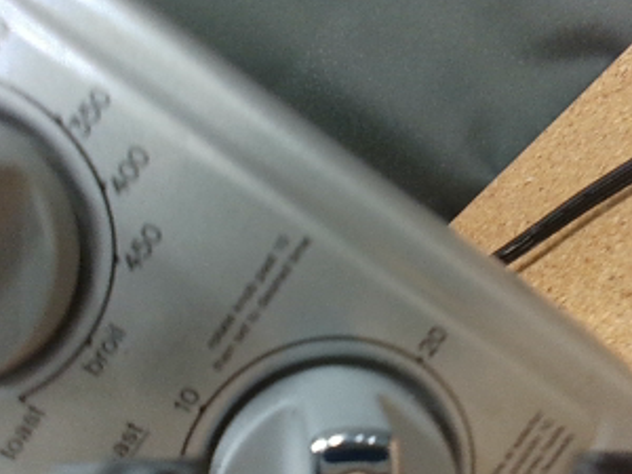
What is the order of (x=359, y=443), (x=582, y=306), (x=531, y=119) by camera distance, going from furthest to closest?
1. (x=531, y=119)
2. (x=582, y=306)
3. (x=359, y=443)

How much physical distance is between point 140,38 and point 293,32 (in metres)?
0.255

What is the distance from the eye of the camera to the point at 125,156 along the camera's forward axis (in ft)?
0.268

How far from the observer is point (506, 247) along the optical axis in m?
0.271

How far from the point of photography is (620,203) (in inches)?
9.85

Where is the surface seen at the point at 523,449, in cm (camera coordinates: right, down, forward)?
(3.1, 3.2, 9.7)

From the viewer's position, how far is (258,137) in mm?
83

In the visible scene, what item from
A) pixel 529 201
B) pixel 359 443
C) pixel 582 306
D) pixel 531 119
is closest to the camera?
pixel 359 443

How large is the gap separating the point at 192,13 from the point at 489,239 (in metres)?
0.182

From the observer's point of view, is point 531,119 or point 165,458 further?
point 531,119

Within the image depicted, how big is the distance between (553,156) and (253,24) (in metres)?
0.160

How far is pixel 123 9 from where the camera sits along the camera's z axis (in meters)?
0.081

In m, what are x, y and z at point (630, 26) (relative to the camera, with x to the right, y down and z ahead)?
(0.157, -0.105, 0.320)

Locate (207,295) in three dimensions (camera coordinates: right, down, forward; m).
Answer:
(-0.014, 0.008, 0.086)

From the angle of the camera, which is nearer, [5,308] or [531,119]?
[5,308]

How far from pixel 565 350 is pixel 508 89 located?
26.7cm

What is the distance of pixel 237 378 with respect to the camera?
3.48 inches

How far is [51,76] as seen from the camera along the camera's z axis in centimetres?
8.0

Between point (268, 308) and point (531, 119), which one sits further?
point (531, 119)

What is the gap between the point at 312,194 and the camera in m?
0.085

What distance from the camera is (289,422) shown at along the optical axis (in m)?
0.084

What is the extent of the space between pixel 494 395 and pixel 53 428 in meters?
0.061

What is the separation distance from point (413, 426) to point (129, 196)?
49 mm
